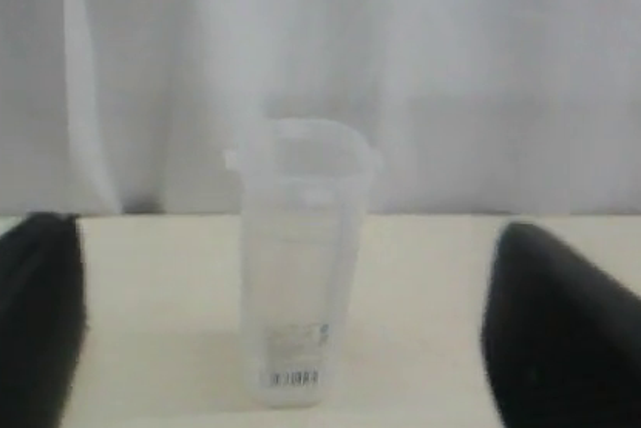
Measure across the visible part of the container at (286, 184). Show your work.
Real size ≈ 17.7 cm
Opposite edges: (302, 119), (302, 405)
Apparent size = 405 - 119 = 286 px
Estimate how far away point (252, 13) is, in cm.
59.0
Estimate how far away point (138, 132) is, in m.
0.622
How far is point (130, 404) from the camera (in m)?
0.470
